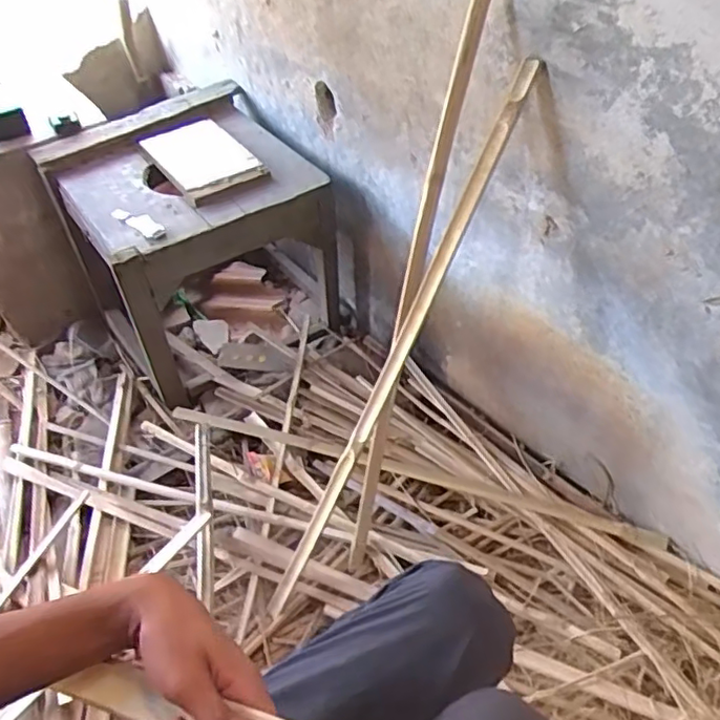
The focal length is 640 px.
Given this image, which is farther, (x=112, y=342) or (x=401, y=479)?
(x=112, y=342)

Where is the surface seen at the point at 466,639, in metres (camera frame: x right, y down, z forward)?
(0.090, 0.236, 0.536)

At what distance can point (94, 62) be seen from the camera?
136.9 centimetres

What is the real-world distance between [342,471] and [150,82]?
107.4 cm

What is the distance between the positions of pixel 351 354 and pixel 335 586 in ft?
1.652

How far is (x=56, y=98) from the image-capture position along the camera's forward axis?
51.30 inches

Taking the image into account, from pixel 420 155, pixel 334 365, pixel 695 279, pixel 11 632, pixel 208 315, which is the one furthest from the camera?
pixel 208 315

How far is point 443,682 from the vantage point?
20.86 inches

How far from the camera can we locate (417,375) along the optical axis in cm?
127.9

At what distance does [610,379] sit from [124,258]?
764 millimetres

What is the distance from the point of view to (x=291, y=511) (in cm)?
107.6

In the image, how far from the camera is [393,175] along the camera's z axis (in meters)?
1.076

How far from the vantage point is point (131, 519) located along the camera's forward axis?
1.080m

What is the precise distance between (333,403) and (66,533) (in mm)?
512

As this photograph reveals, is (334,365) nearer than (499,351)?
No

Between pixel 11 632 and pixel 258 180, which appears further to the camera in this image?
pixel 258 180

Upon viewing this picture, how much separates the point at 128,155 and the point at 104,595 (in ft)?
3.028

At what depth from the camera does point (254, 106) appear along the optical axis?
4.263 feet

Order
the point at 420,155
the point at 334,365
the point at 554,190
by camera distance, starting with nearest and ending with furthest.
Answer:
the point at 554,190
the point at 420,155
the point at 334,365

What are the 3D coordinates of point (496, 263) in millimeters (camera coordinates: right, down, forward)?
(211, -148, 978)

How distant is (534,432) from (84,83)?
4.011 feet

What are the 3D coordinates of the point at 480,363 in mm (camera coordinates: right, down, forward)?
(220, 7, 1161)

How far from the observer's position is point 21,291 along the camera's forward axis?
1.295 meters
